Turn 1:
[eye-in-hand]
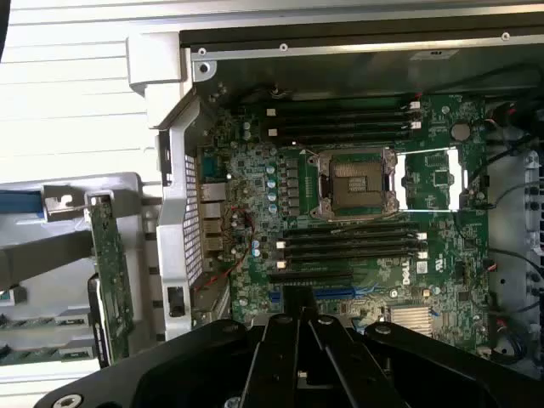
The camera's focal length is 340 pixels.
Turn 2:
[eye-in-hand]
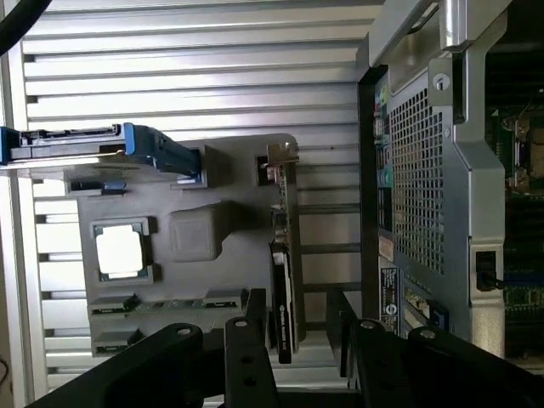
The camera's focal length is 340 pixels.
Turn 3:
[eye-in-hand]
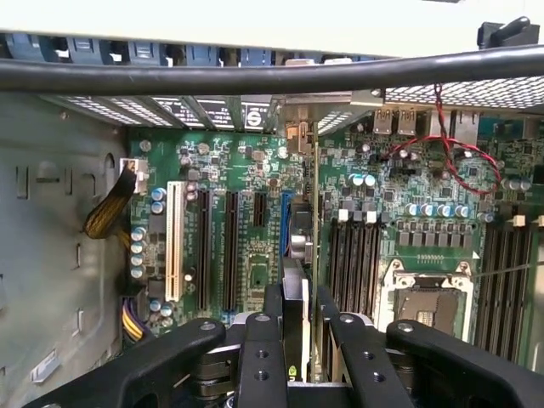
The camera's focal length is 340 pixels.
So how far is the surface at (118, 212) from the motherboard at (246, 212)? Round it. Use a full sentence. The 3D distance between the surface at (118, 212) and the motherboard at (246, 212) comes to 4 inches.
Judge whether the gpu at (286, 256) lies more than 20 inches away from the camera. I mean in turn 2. nope
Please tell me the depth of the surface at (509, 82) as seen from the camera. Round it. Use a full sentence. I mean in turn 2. Seen from the camera, the surface at (509, 82) lies at a depth of 12 inches.
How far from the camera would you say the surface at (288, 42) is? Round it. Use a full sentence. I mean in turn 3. The surface at (288, 42) lies at roughly 4 inches from the camera.
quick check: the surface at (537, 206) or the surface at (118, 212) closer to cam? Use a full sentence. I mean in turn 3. Of the two, the surface at (537, 206) and the surface at (118, 212), the one nearest the camera is the surface at (118, 212).
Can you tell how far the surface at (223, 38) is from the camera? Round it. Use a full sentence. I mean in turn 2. Relative to the camera, the surface at (223, 38) sits at a depth of 13 inches.
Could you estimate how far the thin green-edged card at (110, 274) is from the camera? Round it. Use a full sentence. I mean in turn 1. The thin green-edged card at (110, 274) lies at roughly 12 inches from the camera.
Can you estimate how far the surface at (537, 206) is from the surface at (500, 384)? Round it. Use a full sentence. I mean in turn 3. distance from the surface at (500, 384) to the surface at (537, 206) is roughly 10 inches
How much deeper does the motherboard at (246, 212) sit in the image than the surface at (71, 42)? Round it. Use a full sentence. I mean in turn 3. Seen from the camera, the motherboard at (246, 212) lies further off than the surface at (71, 42) by about 5 inches.
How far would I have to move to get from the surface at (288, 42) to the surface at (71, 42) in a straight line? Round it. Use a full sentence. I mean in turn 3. Taking depth into account, the surface at (288, 42) and the surface at (71, 42) are 3 inches apart.
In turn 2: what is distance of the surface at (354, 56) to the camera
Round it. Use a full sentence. The surface at (354, 56) lies at roughly 13 inches from the camera.
